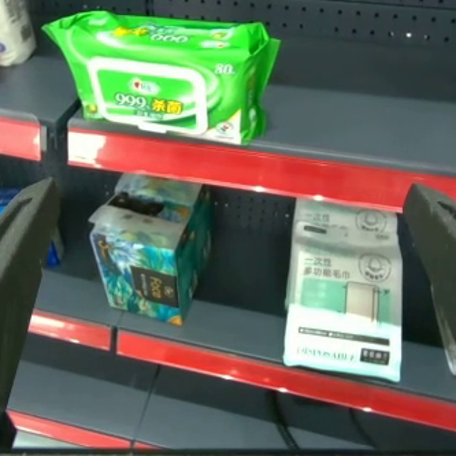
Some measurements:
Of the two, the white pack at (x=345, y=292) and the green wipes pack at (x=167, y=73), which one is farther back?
the white pack
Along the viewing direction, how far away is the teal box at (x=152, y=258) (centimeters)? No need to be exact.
64 cm
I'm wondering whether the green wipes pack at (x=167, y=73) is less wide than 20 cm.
yep
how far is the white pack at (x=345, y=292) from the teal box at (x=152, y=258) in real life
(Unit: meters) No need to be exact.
0.30 m
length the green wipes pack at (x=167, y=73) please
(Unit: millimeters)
187 mm
